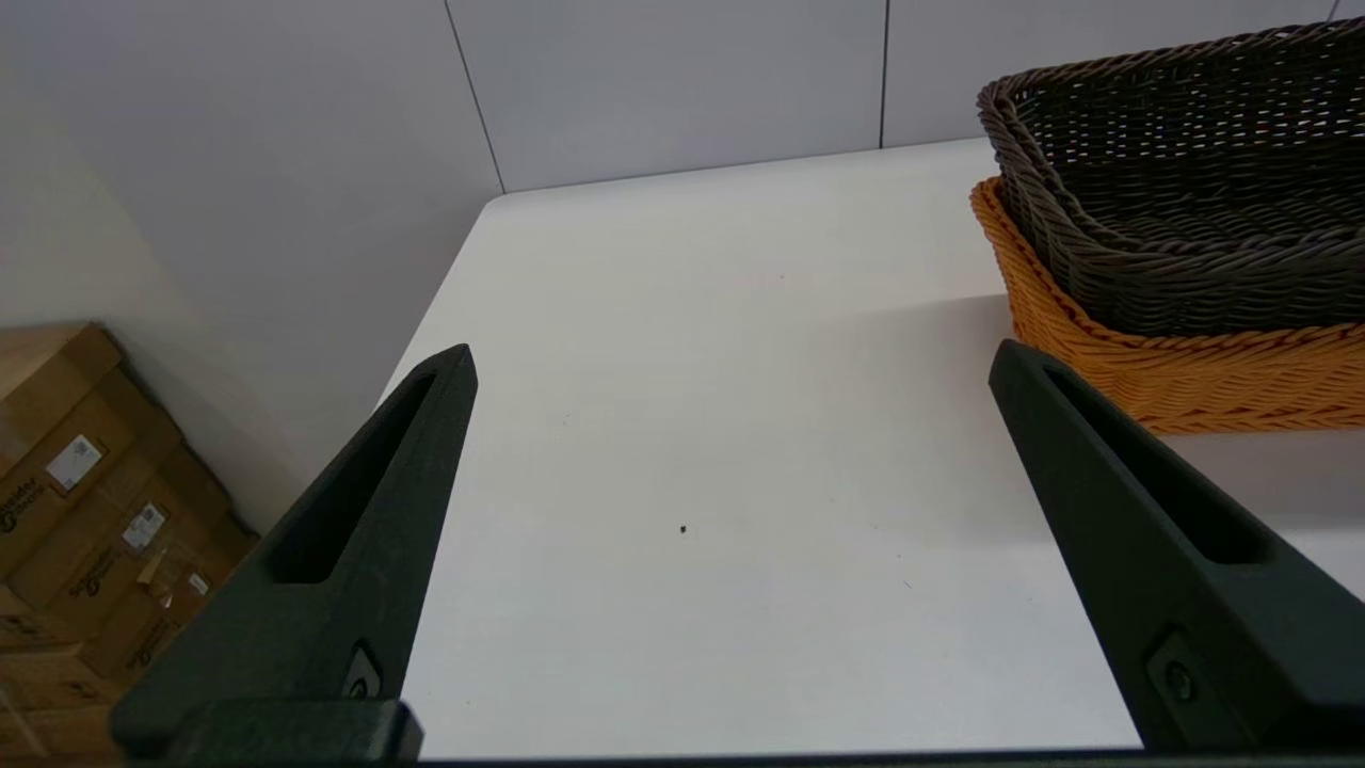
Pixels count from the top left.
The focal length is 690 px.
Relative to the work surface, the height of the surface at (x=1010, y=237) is ninety millimetres.
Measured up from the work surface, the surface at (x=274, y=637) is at two hundred thirty-five millimetres.
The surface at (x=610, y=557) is zero millimetres above the work surface.
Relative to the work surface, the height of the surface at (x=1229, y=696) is two hundred nineteen millimetres.
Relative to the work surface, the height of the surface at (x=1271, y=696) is two hundred twenty-four millimetres.
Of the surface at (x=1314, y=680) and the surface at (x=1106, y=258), the surface at (x=1106, y=258) is lower.
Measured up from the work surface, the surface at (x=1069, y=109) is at one hundred fifteen millimetres.
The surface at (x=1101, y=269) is one hundred sixteen millimetres above the work surface.
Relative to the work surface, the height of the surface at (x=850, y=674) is zero millimetres.
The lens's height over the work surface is two hundred ninety-two millimetres.
